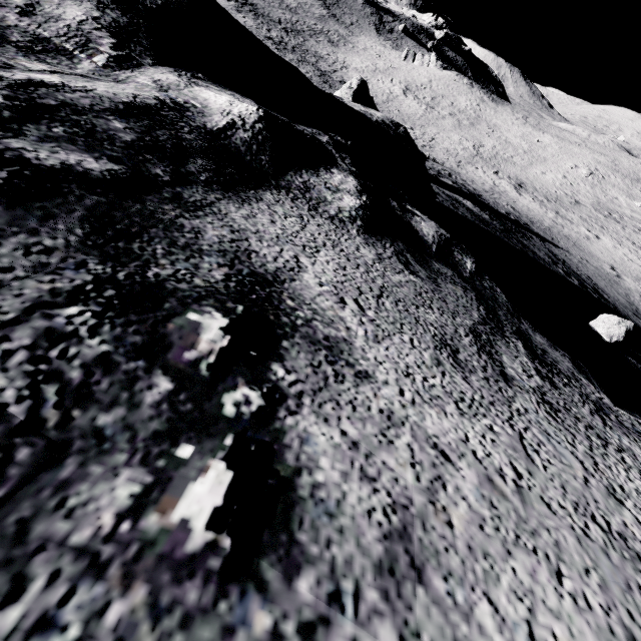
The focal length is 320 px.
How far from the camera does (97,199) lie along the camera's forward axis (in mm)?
1482

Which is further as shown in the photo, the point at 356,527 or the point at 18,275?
the point at 18,275

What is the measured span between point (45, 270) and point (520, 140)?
210 ft

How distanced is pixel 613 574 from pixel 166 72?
14.5 feet

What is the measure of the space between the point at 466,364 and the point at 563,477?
65 centimetres

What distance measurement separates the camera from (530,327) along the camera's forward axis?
9.57 ft

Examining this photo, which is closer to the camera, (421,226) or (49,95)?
(49,95)

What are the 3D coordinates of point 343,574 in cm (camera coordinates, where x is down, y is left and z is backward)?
(63, -6, -80)

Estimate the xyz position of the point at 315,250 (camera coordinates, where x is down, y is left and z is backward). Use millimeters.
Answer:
(-450, 29, -2072)

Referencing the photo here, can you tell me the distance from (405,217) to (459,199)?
15613mm

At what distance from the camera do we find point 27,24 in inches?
105

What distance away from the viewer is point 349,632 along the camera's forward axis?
28.5 inches

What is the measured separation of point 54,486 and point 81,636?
12.4 inches

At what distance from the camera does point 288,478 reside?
0.93 m

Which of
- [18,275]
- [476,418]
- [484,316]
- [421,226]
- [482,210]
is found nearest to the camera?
[18,275]

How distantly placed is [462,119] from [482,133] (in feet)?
17.2

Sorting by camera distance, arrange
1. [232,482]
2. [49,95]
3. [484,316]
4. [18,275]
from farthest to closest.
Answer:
[484,316], [49,95], [18,275], [232,482]

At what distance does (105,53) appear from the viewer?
278 cm

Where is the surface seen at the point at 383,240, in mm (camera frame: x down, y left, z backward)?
(-670, -527, -2697)

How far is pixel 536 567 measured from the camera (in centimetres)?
102

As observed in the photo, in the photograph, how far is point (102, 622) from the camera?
1.97 feet

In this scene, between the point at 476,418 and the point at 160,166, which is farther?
the point at 160,166

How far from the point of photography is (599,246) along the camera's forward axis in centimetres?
2641
